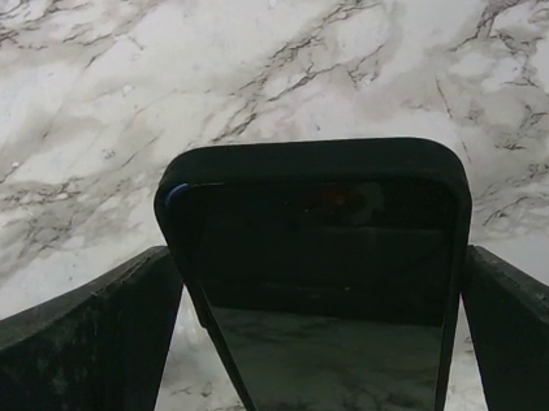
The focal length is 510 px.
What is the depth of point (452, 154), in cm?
11.4
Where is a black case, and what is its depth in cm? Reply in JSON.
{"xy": [372, 158], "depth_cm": 11.2}
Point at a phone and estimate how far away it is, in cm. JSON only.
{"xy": [316, 251], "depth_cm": 12.8}
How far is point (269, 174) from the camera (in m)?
0.113
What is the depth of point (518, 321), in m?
0.101
